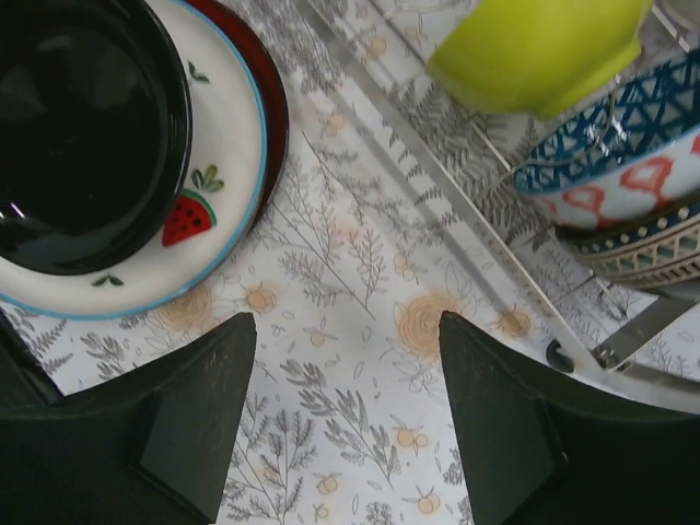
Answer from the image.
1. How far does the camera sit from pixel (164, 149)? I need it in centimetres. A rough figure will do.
Approximately 22 cm
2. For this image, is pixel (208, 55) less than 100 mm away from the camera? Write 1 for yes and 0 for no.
0
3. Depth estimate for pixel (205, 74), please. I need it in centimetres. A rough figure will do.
Approximately 27 cm
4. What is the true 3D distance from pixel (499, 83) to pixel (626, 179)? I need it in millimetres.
Approximately 68 mm
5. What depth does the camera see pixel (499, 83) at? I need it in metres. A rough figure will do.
Approximately 0.19 m
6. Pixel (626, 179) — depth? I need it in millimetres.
Approximately 161 mm
